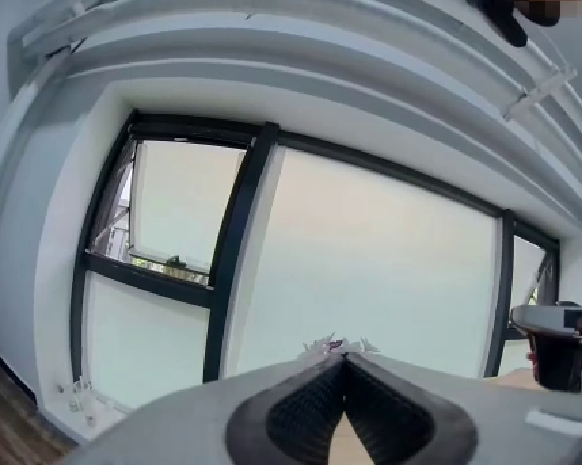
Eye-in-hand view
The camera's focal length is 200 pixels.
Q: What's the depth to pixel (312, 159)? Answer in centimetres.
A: 112.1 centimetres.
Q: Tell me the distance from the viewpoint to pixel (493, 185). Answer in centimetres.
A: 82.0 centimetres.
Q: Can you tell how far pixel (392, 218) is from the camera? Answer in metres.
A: 1.039 metres.
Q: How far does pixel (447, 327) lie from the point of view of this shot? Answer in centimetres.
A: 89.4 centimetres.
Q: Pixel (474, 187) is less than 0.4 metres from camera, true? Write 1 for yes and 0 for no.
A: 0
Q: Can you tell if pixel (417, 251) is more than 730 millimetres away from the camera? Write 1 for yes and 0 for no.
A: 1
